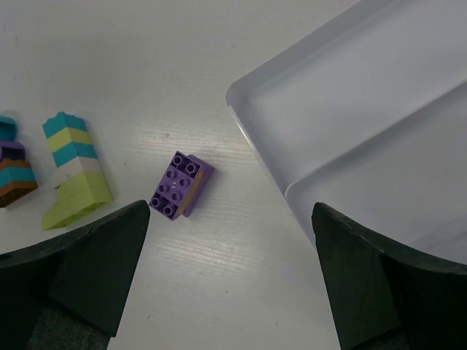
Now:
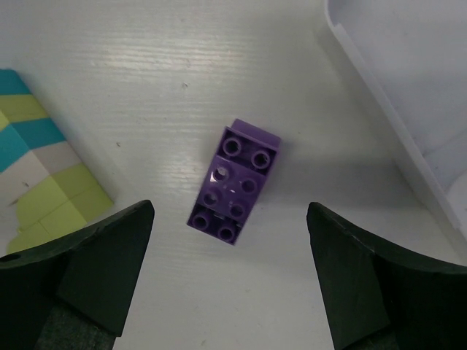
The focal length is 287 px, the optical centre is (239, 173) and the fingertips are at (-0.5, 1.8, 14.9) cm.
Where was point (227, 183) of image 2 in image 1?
[172, 180]
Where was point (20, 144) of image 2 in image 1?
[73, 152]
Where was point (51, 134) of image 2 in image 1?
[90, 153]
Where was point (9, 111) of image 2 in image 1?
[73, 135]
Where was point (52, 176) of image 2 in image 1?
[84, 172]
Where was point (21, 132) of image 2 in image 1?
[76, 146]
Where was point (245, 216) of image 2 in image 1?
[179, 200]
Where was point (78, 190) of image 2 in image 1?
[95, 185]
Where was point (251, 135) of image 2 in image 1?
[189, 156]
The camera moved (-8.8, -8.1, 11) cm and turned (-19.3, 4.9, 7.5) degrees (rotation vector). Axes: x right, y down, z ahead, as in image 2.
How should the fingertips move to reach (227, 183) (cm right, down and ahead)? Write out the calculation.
Match in image 1: (172, 180)
Lens distortion: small
Without the rotation = (172, 180) rotated by (19.3, -4.9, -7.5) degrees = (137, 91)
Parallax in y = 91 − 183 = -92 px
Pixels from centre = 91 − 173 = -82 px
Depth = (focal length × move down − pixels from centre × move ahead) / parallax = (287 × (-8.1) − (-82) × 11) / (-92) = (-2324.7 − (-902)) / (-92) = -1422.7 / (-92) = 15.5 cm
Right of the camera = (x − centre x) × depth / focal length = (227 − 239) × 15.5 / 287 = -0.6 cm
Down from the camera = (y − centre y) × depth / focal length = (183 − 173) × 15.5 / 287 = 0.5 cm
Offset = (right, down, depth) − fingertips = (-0.6, 0.5, 15.5) − (-0.5, 1.8, 14.9) = (-0.1, -1.3, 0.6) cm
Is that point where the fingertips would close? maybe
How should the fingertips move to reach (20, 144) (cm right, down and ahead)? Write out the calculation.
Match in image 1: (73, 152)
Lens distortion: small
Without the rotation = (73, 152) rotated by (19.3, -4.9, -7.5) degrees = (16, 72)
Parallax in y = 72 − 144 = -72 px
Pixels from centre = 72 − 173 = -101 px
Depth = (focal length × move down − pixels from centre × move ahead) / parallax = (287 × (-8.1) − (-101) × 11) / (-72) = (-2324.7 − (-1111)) / (-72) = -1213.7 / (-72) = 16.9 cm
Right of the camera ≈ -13.1 cm
Down from the camera ≈ -1.8 cm
Offset = (right, down, depth) − fingertips = (-13.1, -1.8, 16.9) − (-0.5, 1.8, 14.9) = (-12.6, -3.6, 2.0) cm
Is that point where the fingertips would close? no
